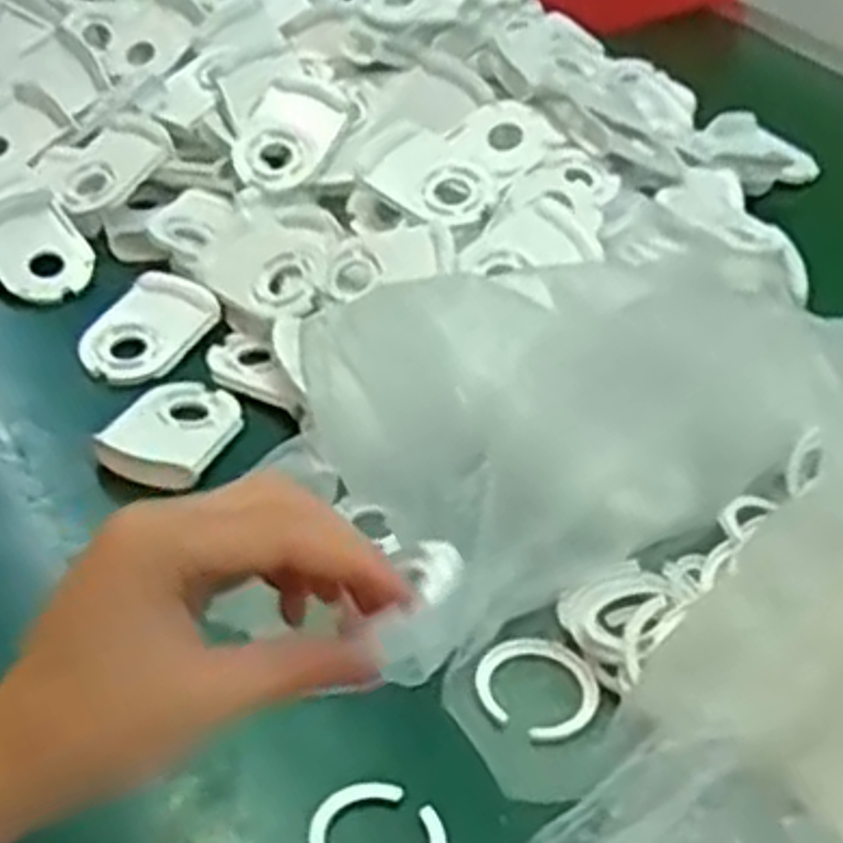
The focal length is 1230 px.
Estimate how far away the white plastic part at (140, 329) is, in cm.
71.3
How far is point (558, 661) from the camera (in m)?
0.527
